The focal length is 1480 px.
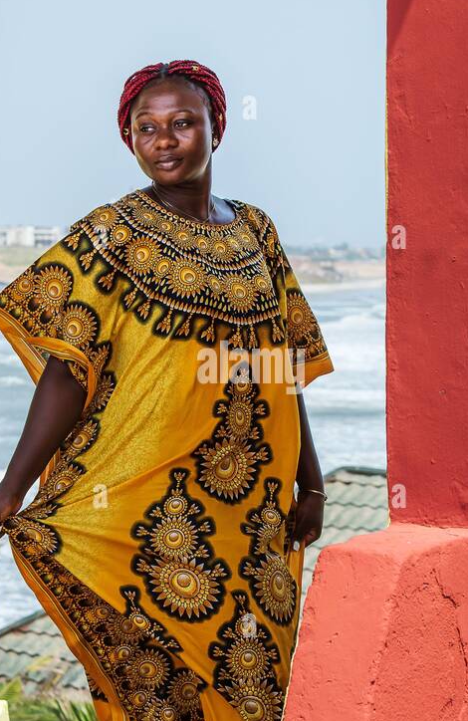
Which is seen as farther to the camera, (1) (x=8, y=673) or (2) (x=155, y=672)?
(1) (x=8, y=673)

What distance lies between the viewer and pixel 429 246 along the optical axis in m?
3.64

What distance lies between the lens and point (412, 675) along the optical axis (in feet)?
11.0

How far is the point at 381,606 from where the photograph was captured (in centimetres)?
329

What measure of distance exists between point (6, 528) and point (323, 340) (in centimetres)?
122

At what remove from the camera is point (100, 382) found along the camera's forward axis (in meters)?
4.01

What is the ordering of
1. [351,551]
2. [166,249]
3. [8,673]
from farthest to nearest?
[8,673] > [166,249] > [351,551]

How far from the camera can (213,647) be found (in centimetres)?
398

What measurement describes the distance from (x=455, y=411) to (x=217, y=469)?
760 mm

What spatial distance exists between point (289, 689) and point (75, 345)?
1.11 meters

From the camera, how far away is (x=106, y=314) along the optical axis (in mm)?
3963

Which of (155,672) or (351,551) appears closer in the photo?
(351,551)

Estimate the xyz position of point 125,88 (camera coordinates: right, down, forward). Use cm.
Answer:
(-31, -77, 424)

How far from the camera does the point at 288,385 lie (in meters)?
4.23

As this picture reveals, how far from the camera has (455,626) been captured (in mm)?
3472

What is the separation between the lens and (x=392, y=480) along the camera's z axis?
3704 millimetres

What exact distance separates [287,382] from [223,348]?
28cm

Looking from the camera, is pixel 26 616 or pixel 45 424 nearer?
pixel 45 424

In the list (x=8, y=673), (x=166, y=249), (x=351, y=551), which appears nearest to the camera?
(x=351, y=551)

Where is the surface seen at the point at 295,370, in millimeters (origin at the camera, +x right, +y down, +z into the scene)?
(181, 31, 4375)

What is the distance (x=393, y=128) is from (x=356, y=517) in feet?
37.7

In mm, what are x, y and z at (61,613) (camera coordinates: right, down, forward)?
(-472, 692, 4034)

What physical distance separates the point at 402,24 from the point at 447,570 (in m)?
1.34
